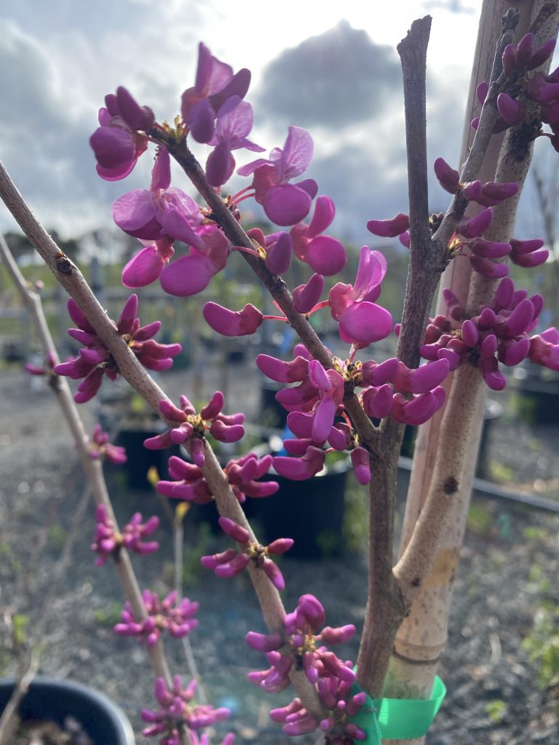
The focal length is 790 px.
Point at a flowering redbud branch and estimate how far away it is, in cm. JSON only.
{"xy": [265, 275], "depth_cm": 17.2}
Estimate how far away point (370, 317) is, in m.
0.178
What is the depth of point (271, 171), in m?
0.177
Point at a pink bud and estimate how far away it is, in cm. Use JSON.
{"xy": [233, 319], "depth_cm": 18.2}
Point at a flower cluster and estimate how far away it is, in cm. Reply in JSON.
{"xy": [330, 409], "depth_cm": 17.1}
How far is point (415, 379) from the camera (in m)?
0.179
